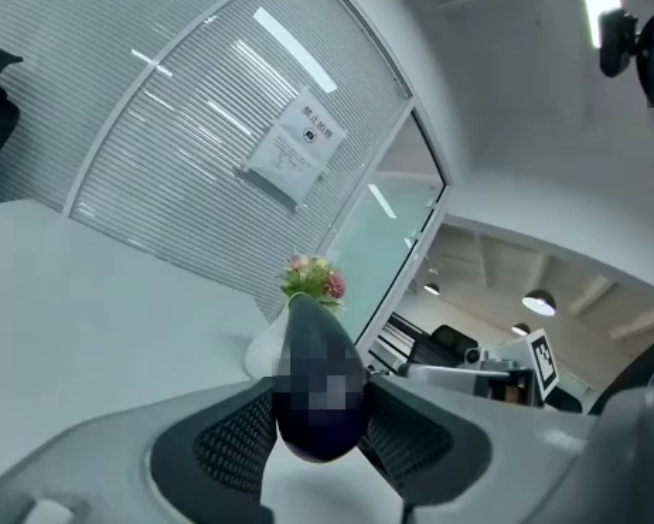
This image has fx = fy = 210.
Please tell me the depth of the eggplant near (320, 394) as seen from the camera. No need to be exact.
9 cm

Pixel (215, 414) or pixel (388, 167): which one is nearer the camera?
Pixel (215, 414)

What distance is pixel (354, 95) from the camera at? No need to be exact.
106 cm

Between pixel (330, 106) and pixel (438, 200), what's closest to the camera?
Pixel (330, 106)

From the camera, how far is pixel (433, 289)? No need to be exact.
553 cm

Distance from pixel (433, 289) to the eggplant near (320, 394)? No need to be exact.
623 cm

